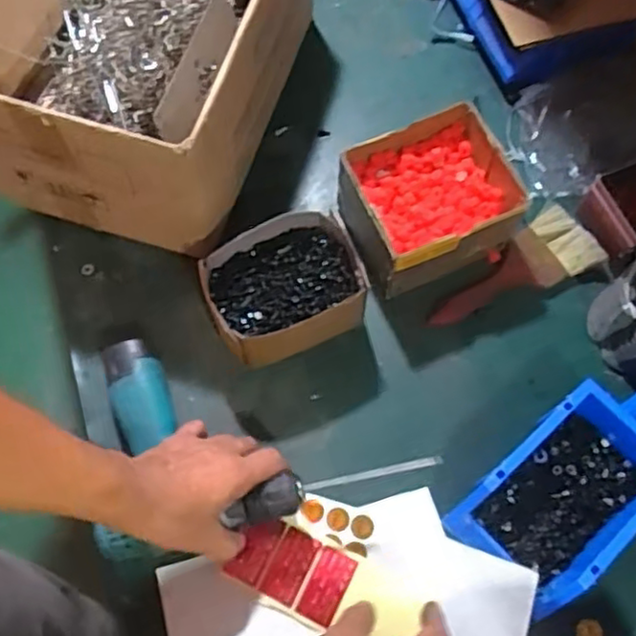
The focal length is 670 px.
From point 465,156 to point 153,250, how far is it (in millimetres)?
352

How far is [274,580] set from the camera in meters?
0.609

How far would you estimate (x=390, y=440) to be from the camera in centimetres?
65.5

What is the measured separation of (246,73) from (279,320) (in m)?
0.233

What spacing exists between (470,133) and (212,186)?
0.279 meters

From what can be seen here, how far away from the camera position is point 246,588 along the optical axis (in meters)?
0.608

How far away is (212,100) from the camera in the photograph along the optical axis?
55.5 centimetres

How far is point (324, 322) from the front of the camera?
0.681m

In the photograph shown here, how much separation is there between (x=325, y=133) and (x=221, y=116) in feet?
0.782

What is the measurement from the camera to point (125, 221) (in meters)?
0.696

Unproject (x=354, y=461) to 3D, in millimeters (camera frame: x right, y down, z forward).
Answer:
(36, 140, 651)

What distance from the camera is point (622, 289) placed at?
64.4 cm

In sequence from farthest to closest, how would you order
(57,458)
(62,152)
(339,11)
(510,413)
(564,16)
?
1. (339,11)
2. (564,16)
3. (510,413)
4. (62,152)
5. (57,458)

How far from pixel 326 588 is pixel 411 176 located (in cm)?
41.2

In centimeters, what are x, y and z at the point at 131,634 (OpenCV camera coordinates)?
(-27.0, 45.9, 96.9)

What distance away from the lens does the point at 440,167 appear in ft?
2.301

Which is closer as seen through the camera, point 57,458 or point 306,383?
point 57,458

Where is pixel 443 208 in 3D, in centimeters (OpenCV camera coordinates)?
(13.0, -11.3, 69.1)

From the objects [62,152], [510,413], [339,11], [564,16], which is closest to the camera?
[62,152]

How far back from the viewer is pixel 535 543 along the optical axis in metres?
0.609

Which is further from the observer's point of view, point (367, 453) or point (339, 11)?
point (339, 11)

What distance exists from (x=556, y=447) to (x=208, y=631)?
1.187ft
